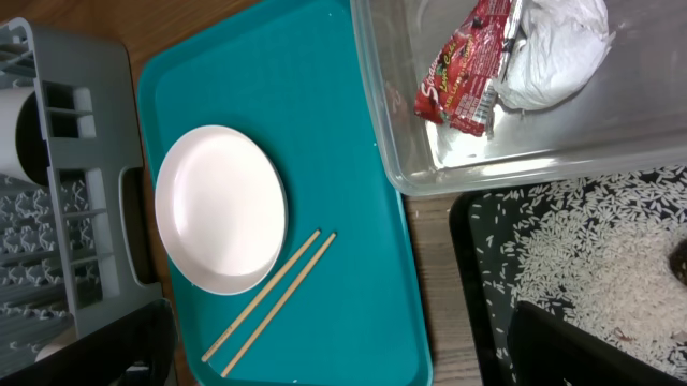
[request] In the picture from the camera on the wrist, what's the up/down difference between the white tissue and the gripper's direction line, in cm? Round it. Tell me briefly.
[reply] Move 6 centimetres up.
[request] gripper to the red wrapper move?? left right up down fwd back
(Unit: cm) Round it. Answer in a sentence.
[reply] That's 9 centimetres to the right, 3 centimetres up and 21 centimetres forward.
[request] How far ahead, along the approach direction, is the white plate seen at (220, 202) from the gripper fingers, in cm? Round it. Tell me briefly.
[reply] Estimated 29 centimetres.
[request] Is the white tissue left or right of the gripper, and by how much, in cm? Round it. Reply in plain English.
[reply] 14 centimetres to the right to line up with the white tissue.
[request] How far is it, along the gripper's heading, from the fingertips to the white tissue, in cm? Round it. Tell me briefly.
[reply] Looks like 17 centimetres.
